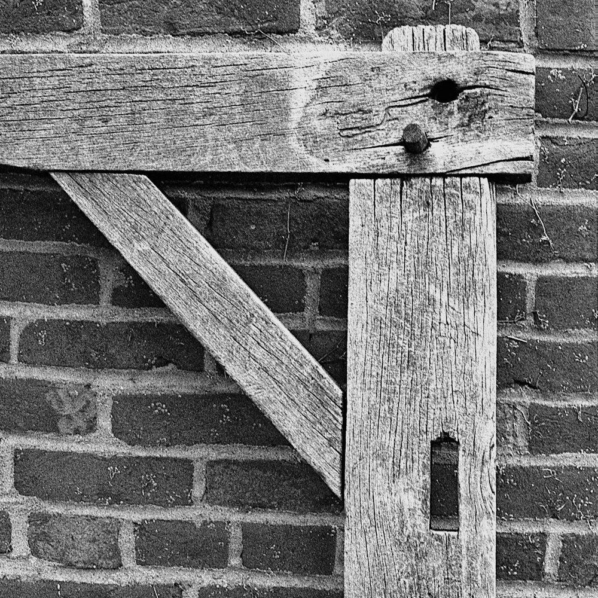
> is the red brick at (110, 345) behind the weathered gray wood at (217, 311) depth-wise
Yep
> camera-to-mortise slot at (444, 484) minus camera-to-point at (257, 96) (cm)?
16.1 cm
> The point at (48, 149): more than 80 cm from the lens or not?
Yep
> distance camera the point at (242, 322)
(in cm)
101.8 cm
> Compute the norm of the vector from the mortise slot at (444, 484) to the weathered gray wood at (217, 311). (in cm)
35.3 cm
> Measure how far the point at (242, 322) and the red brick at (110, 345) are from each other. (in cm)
25.6 cm
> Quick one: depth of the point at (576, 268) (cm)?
116.4 cm
